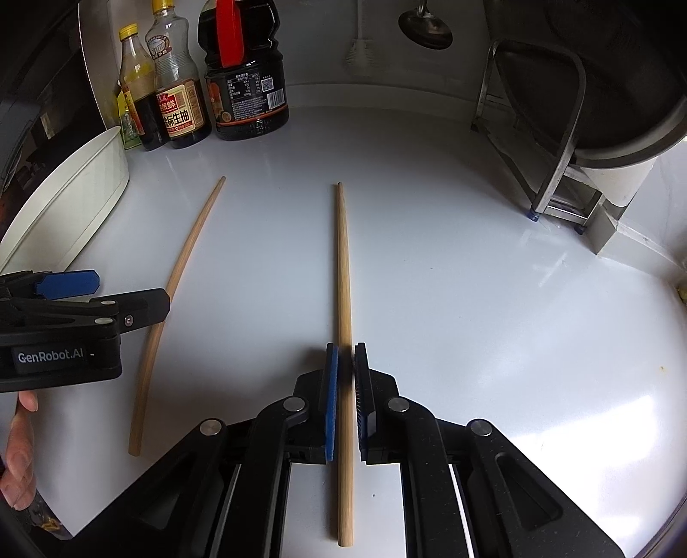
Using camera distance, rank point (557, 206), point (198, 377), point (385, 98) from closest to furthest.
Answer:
point (198, 377)
point (557, 206)
point (385, 98)

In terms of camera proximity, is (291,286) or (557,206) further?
(557,206)

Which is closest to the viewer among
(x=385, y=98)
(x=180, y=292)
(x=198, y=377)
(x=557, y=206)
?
(x=198, y=377)

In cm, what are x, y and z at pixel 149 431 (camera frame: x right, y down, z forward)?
(-10.8, 7.7, 10.0)

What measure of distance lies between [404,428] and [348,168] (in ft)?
0.713

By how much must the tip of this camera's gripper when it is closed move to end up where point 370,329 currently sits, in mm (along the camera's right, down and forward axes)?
(12, -17, 8)

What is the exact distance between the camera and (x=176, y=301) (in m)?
0.146

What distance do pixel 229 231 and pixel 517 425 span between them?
224 millimetres

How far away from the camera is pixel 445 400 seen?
0.116 metres

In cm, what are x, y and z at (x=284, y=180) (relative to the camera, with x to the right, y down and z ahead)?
(-5.4, -9.9, 21.4)

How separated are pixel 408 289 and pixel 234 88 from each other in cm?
28.7

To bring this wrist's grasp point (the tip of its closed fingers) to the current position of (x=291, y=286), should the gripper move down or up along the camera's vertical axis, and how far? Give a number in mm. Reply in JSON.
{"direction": "up", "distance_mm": 40}

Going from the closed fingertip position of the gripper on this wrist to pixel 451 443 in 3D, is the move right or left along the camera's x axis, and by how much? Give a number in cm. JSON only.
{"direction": "right", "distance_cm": 3.0}

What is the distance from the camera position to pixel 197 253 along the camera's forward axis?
16.8 centimetres

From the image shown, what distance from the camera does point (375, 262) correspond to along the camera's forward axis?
0.530ft

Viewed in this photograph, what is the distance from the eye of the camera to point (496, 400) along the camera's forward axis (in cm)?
11.3

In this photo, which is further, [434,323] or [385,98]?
[385,98]

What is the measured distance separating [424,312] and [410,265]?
0.110ft

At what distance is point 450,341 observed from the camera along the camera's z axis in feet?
0.435

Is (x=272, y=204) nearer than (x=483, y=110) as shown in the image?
Yes

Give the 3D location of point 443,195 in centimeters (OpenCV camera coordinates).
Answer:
(8.3, -8.2, 20.3)

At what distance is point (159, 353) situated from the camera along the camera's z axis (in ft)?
0.415

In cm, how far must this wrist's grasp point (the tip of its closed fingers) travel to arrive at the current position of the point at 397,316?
3.8

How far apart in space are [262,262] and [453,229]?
137 millimetres

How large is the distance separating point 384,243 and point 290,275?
0.210ft

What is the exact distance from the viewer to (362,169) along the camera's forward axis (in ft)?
0.729

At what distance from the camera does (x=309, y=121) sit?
11.71 inches
